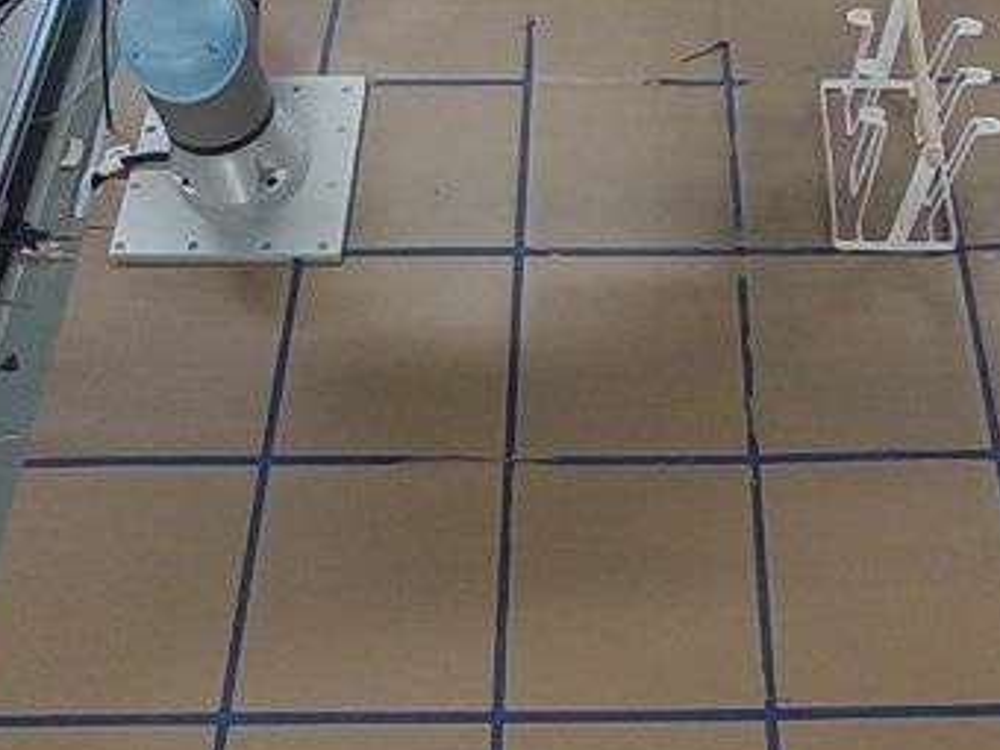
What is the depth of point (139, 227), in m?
1.181
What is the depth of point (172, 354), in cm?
112.0
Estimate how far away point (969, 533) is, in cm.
102.3
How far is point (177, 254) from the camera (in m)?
1.180
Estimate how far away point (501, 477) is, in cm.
105.3
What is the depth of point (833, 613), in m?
0.985
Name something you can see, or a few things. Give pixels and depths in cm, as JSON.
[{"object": "wooden rack dowel", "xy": [927, 125], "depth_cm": 104.1}, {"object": "white wire cup rack", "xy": [892, 160], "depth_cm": 122.5}]
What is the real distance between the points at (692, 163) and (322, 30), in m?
0.494
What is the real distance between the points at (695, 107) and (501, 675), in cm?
67.0
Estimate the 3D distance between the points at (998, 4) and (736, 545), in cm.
77.6
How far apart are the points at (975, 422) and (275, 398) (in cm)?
70.1
